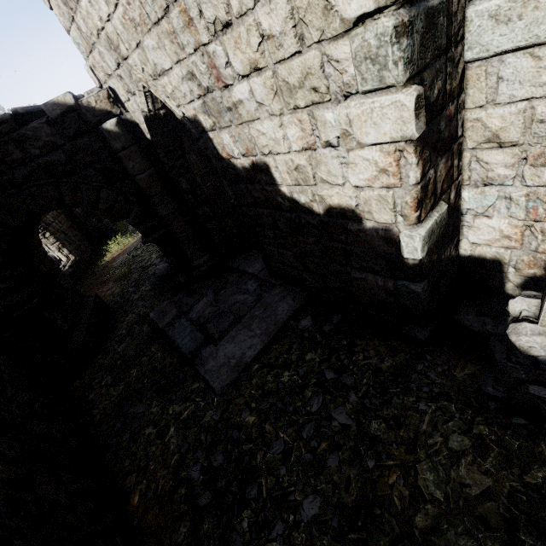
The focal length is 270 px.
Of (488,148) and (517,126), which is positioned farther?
(488,148)

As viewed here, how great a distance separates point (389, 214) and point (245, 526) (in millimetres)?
3626

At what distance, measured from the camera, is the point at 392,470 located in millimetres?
2779

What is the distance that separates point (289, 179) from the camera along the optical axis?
3.47 m

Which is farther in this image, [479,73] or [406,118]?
[479,73]

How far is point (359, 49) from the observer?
194cm

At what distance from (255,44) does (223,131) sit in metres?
1.33

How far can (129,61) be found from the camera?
13.7 ft

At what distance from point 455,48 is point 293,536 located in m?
4.69

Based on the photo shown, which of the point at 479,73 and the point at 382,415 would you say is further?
the point at 382,415

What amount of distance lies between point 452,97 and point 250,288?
4639 mm

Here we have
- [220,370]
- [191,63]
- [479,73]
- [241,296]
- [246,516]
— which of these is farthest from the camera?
[241,296]

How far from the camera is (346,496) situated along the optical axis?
2.77 metres

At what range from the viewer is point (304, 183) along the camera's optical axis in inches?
131

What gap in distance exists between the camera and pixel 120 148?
211 inches

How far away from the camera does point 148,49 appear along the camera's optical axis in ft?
12.0

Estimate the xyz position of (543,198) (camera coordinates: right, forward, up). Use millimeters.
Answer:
(2742, 2764, 756)

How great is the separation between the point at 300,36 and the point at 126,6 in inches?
108

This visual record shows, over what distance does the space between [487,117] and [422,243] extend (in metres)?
1.36

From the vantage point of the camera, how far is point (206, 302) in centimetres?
636

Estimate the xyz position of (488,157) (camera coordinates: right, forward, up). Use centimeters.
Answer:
(225, 285, 121)

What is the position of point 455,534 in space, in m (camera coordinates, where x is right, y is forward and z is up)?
(1.53, 2.28, -2.19)

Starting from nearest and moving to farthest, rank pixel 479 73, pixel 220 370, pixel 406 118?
pixel 406 118 → pixel 479 73 → pixel 220 370
